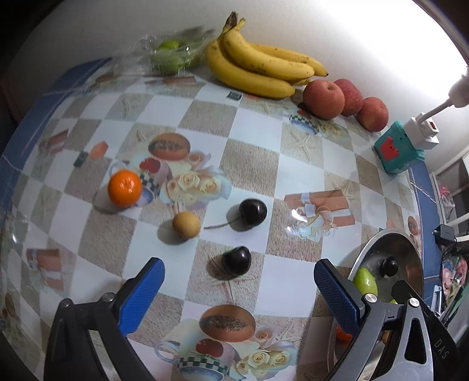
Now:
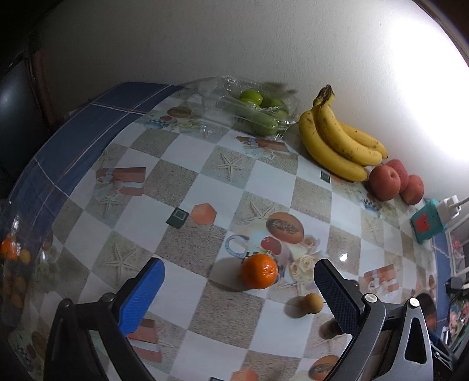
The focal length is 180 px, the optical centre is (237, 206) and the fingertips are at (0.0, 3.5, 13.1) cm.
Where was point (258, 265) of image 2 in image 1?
[114, 178]
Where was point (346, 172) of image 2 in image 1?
[261, 88]
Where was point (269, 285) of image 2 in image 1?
[134, 202]
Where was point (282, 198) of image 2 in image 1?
[171, 120]
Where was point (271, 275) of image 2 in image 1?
[130, 190]
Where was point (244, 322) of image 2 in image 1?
[117, 245]
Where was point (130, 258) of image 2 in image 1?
[50, 201]
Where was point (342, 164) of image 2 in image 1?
[253, 80]
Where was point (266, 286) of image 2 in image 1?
[130, 203]
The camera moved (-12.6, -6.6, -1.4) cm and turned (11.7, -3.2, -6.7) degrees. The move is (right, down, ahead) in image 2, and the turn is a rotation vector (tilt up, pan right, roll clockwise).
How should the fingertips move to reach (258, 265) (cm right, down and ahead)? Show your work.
Same point in image 1: (114, 178)
Lens distortion: too large to triangulate
Estimated depth ≈ 16.5 cm
Right of the camera ≈ 2.0 cm
Down from the camera ≈ 5.6 cm
Offset = (right, down, depth) − fingertips = (2.0, 5.6, 16.5) − (0.0, 3.5, 13.1) = (2.0, 2.1, 3.4) cm
Between the fingers? no
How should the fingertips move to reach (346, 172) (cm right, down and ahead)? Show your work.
Same point in image 1: (261, 88)
Lens distortion: too large to triangulate
Estimated depth ≈ 27.9 cm
Right of the camera ≈ 19.6 cm
Down from the camera ≈ -6.0 cm
Offset = (right, down, depth) − fingertips = (19.6, -6.0, 27.9) − (0.0, 3.5, 13.1) = (19.6, -9.5, 14.8) cm
Between the fingers? no
